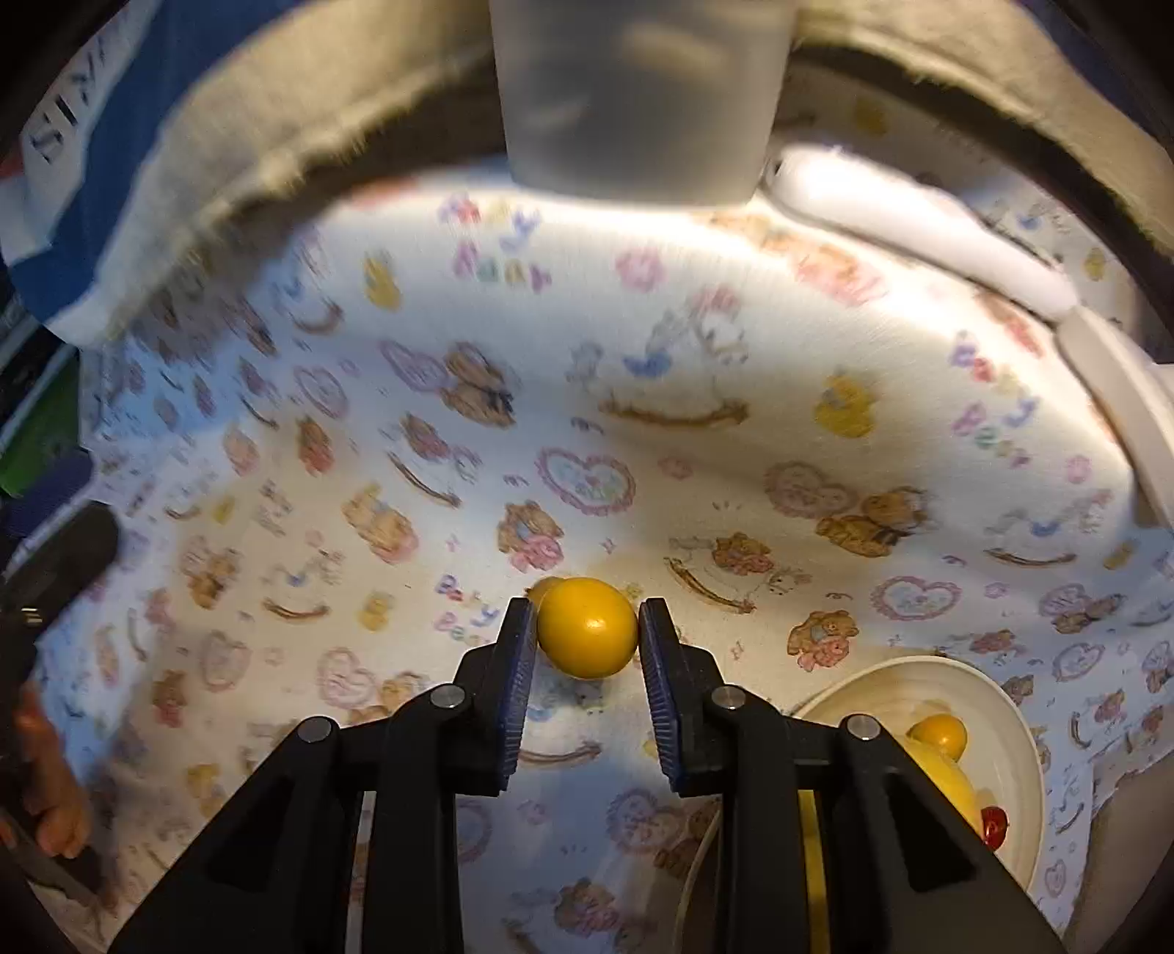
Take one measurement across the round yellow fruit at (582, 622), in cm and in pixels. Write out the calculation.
Physical size ≈ 3.2 cm
Endpoints: (581, 576), (584, 680)
Size in pixels = √((584 − 581)² + (680 − 576)²) = 104 px
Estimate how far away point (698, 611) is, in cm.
17.6
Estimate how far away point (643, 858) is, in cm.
12.4
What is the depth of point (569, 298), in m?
0.10
